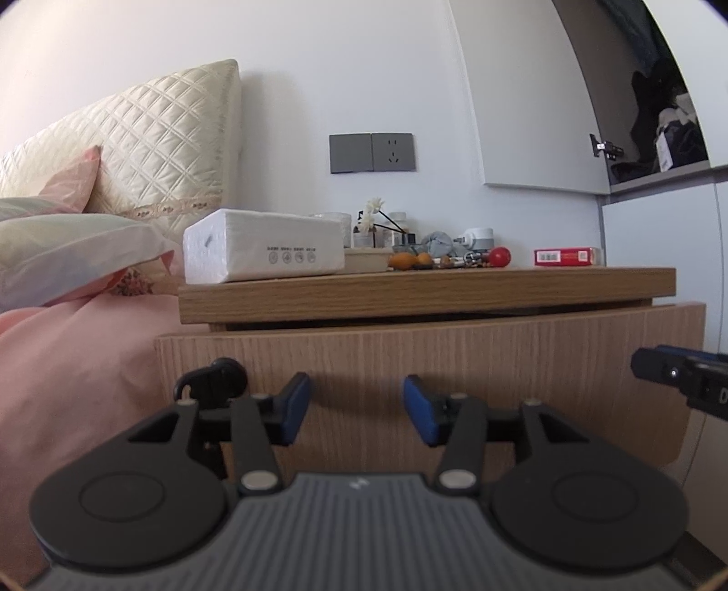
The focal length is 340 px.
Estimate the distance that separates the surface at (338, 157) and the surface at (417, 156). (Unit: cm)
15.8 cm.

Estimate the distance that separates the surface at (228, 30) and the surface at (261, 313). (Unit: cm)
81.5 cm.

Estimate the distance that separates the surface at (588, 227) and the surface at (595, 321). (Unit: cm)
66.1 cm.

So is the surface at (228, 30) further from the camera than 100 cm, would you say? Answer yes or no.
No.

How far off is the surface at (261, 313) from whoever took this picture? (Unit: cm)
19.8 cm.

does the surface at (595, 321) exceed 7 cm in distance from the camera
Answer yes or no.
Yes.

